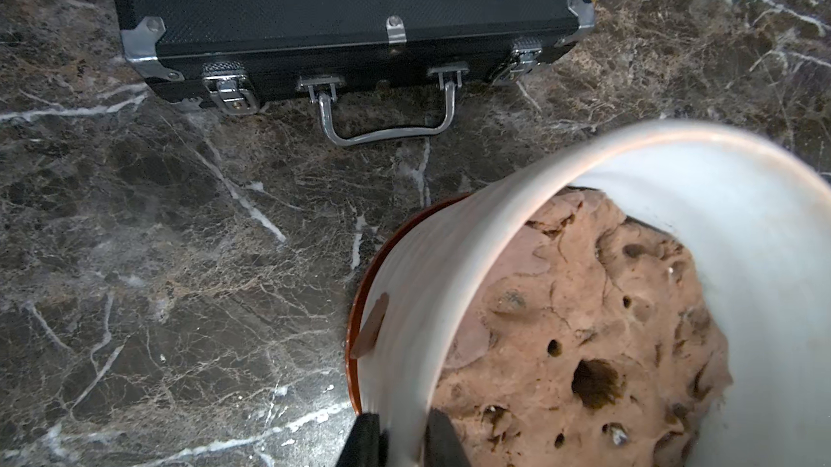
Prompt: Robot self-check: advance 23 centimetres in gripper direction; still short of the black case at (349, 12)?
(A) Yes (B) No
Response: (B) No

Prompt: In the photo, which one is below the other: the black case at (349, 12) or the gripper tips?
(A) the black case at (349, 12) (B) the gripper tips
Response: (B) the gripper tips

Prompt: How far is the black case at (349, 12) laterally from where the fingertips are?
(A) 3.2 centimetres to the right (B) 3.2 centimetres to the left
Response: (B) 3.2 centimetres to the left

